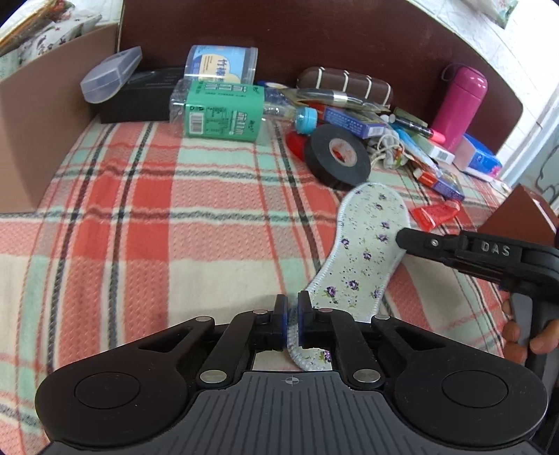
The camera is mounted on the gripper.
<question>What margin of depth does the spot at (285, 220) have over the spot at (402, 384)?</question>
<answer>Approximately 0.167 metres</answer>
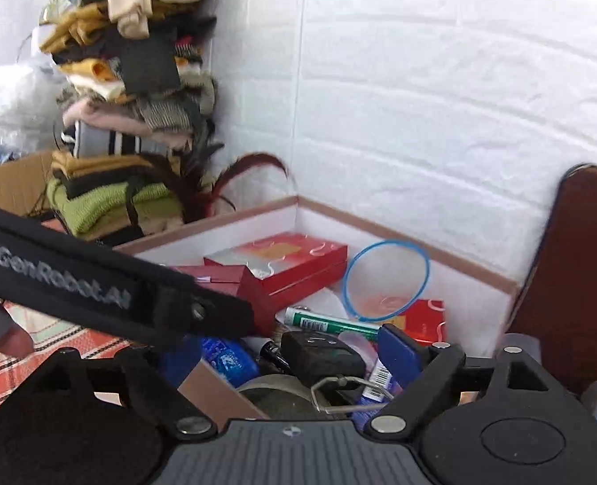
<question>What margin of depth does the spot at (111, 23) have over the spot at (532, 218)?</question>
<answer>Approximately 0.070 metres</answer>
